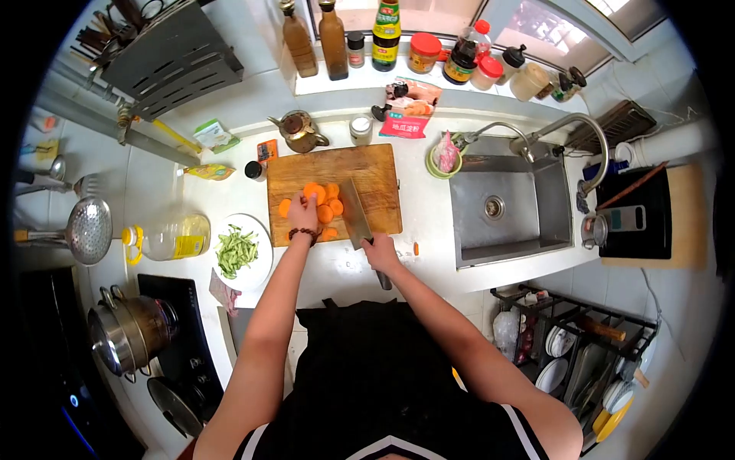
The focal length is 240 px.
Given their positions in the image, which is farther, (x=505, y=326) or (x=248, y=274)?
(x=505, y=326)

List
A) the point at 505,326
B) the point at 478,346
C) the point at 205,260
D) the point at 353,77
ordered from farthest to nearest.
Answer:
the point at 505,326 → the point at 205,260 → the point at 353,77 → the point at 478,346

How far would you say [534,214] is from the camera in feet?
3.01

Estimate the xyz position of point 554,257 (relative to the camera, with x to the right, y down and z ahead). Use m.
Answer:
(0.687, 0.124, 0.693)

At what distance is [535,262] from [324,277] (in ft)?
2.44

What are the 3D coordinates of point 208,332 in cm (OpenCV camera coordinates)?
(-62.8, 41.0, 66.1)

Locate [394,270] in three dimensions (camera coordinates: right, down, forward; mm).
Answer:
(46, 98, 504)

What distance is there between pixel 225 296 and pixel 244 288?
3.36 inches

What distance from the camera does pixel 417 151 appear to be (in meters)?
0.70

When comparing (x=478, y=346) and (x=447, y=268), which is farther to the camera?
(x=447, y=268)

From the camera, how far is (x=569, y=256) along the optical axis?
0.67m

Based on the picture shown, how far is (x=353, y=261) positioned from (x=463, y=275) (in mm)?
351

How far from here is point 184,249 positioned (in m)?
0.52

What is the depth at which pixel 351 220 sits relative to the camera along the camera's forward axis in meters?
0.63

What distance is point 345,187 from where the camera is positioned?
627 millimetres

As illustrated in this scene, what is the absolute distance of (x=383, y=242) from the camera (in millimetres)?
559

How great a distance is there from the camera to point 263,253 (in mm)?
665

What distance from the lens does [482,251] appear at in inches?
39.75

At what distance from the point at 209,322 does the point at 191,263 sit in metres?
0.23

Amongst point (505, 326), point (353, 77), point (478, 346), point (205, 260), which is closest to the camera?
point (478, 346)

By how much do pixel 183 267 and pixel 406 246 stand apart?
2.692 ft

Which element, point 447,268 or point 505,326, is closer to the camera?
point 447,268

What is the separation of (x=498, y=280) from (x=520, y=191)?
48.0 centimetres
